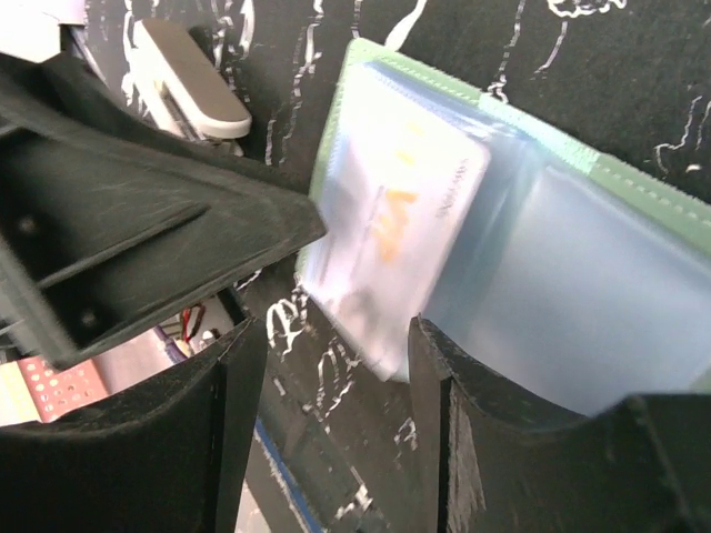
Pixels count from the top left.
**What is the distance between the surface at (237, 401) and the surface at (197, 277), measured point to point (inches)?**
1.9 inches

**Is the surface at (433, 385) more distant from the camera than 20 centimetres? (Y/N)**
N

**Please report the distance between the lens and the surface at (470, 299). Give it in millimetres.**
149 millimetres

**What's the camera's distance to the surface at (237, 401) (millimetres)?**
111 millimetres

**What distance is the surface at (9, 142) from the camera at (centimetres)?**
12.8 centimetres

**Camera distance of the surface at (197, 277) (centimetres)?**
14.6 centimetres

